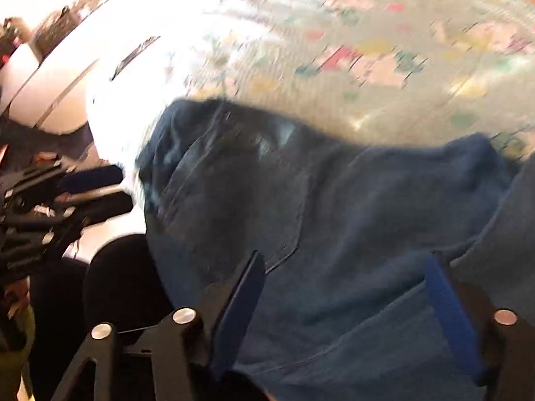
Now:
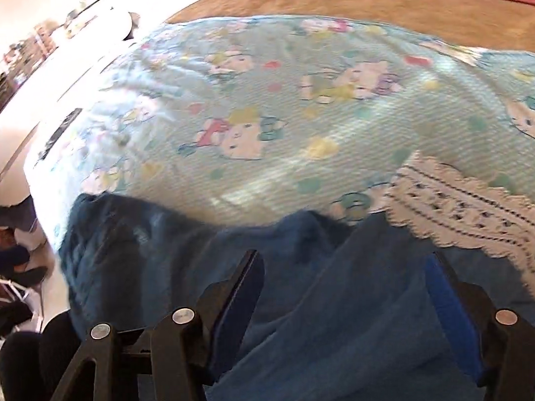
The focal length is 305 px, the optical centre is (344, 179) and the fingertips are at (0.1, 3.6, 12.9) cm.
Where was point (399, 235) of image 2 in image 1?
out of view
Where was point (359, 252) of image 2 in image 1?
out of view
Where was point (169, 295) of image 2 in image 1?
[302, 215]
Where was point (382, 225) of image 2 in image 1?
out of view
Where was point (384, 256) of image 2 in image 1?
out of view
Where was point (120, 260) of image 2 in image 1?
[229, 172]
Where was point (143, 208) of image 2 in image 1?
[265, 117]
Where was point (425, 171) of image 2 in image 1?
out of view
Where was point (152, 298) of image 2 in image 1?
[276, 217]
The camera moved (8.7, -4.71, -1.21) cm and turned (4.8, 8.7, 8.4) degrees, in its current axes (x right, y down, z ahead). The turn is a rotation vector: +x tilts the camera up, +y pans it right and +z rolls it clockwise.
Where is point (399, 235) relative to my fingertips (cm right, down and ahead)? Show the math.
Same point in image 1: out of view, so can't triangulate
Depth: about 20.7 cm
Right of the camera = (x - centre x) * depth / focal length = (399 - 344) * 20.7 / 305 = 3.7 cm
Down from the camera = (y - centre y) * depth / focal length = (235 - 179) * 20.7 / 305 = 3.8 cm
Offset = (right, down, depth) - fingertips = (3.7, 3.8, 20.7) - (0.1, 3.6, 12.9) = (3.6, 0.2, 7.8) cm
Is that point where the fingertips would close? no
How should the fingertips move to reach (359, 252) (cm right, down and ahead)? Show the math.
Same point in image 1: out of view, so can't triangulate
Depth: about 20.3 cm
Right of the camera = (x - centre x) * depth / focal length = (359 - 344) * 20.3 / 305 = 1.0 cm
Down from the camera = (y - centre y) * depth / focal length = (252 - 179) * 20.3 / 305 = 4.9 cm
Offset = (right, down, depth) - fingertips = (1.0, 4.9, 20.3) - (0.1, 3.6, 12.9) = (0.9, 1.3, 7.4) cm
Is that point where the fingertips would close? no
